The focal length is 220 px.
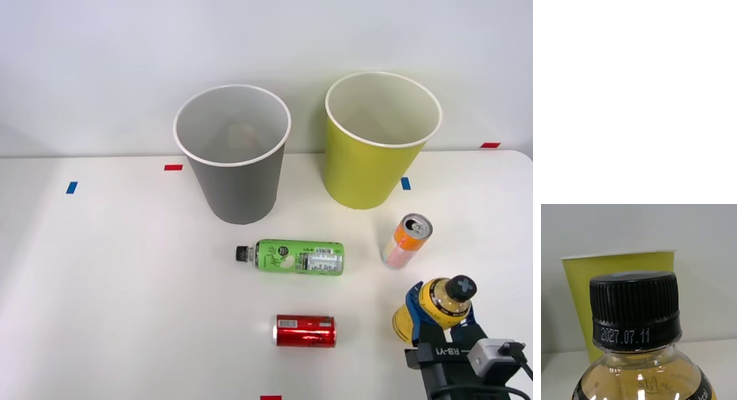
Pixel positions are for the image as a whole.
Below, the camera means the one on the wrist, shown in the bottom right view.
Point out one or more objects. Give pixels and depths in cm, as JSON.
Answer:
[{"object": "light green bin", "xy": [577, 286], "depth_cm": 34.4}]

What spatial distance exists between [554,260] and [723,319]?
0.427 meters

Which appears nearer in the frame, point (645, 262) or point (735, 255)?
point (645, 262)

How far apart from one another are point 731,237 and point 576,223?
33.9 centimetres

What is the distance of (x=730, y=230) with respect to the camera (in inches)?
19.09

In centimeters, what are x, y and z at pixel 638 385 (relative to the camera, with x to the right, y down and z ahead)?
(-0.1, 3.7, 9.1)

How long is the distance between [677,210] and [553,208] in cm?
25.9

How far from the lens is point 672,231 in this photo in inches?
19.16

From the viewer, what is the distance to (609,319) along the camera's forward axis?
0.092 meters

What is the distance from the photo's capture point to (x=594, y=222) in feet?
1.587

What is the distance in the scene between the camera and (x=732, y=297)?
1.711ft

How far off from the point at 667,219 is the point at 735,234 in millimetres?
153

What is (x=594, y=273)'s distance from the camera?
319 millimetres

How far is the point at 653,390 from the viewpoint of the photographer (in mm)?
90

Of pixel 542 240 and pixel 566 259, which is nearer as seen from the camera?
pixel 566 259

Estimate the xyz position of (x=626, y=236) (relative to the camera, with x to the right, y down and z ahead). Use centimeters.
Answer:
(-2.6, -14.2, 49.0)

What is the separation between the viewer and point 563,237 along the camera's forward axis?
0.491 m

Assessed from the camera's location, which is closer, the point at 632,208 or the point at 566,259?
the point at 566,259
